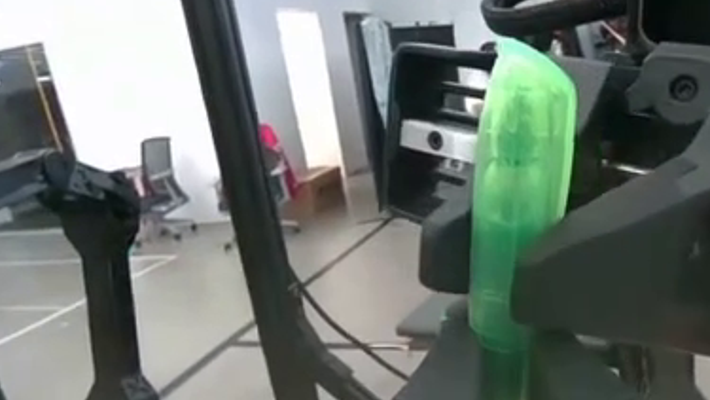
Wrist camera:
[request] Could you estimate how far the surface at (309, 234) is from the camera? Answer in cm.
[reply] 518.4 cm.
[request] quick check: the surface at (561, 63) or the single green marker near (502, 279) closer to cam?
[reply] The single green marker near (502, 279).
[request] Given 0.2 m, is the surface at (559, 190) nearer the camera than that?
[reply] Yep.
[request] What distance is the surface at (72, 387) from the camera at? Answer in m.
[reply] 3.138 m.
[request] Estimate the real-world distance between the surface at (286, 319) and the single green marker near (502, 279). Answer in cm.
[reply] 52.5 cm.
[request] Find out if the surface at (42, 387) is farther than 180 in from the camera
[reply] Nope.
